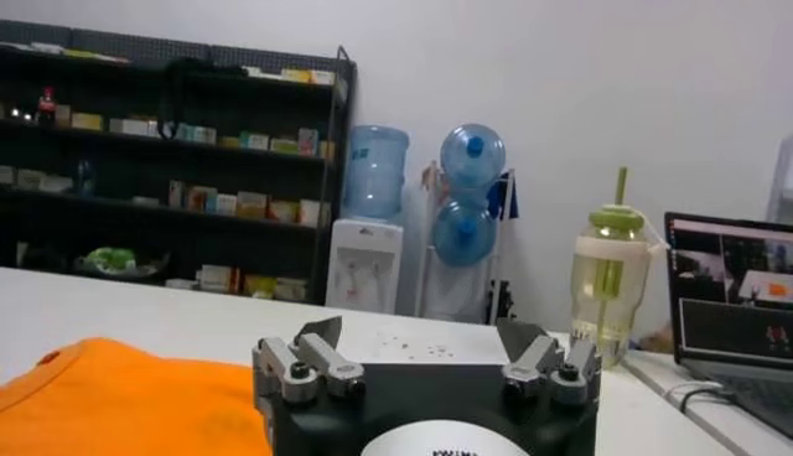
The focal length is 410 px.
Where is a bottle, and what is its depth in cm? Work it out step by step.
Position in the image: (45, 112)
Edges: (45, 87), (45, 125)
Apparent size = 125 - 87 = 38 px
Actual size ≈ 17.5 cm
Distance from the camera = focal length × actual size / apparent size = 410 × 17.5 / 38 = 188.8 cm
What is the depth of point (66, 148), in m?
2.100
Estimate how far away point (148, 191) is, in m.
2.113
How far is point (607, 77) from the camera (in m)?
1.958
